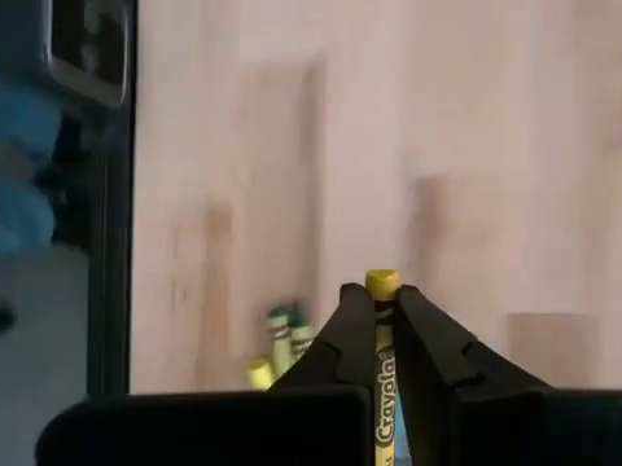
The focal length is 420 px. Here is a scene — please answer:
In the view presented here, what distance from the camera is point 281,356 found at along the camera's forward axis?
196 millimetres

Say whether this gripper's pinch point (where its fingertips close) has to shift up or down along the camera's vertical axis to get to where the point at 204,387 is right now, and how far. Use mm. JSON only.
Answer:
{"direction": "down", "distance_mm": 56}

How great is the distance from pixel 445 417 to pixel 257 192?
0.158 m

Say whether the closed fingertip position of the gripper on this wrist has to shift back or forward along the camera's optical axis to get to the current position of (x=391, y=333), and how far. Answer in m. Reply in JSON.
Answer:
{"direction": "back", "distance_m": 0.018}

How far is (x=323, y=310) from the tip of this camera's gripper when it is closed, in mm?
94

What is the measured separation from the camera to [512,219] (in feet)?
0.610

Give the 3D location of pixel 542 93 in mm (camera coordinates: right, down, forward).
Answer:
(107, -64, 184)

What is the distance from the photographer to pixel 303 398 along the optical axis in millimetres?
35

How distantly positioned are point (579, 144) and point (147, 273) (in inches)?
8.43

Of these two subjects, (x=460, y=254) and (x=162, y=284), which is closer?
(x=460, y=254)

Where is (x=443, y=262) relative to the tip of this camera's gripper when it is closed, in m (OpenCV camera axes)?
(0.041, -0.005, 0.083)

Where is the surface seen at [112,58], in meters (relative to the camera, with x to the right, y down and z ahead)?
(-0.086, -0.076, 0.191)

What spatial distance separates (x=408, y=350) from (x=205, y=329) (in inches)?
5.83

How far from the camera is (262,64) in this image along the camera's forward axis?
0.204 meters

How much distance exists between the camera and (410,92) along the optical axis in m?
0.193

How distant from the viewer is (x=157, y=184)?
0.695 feet

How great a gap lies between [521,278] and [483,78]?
3.74 inches

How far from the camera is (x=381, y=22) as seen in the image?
0.195m

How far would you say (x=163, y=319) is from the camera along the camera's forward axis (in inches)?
8.31

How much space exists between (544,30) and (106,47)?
7.70 inches

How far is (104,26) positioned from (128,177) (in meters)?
0.066

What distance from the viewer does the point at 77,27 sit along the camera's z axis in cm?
17.3

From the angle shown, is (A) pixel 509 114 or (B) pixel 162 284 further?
(B) pixel 162 284

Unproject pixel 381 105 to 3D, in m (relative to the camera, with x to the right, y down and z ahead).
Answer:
(0.034, -0.060, 0.195)
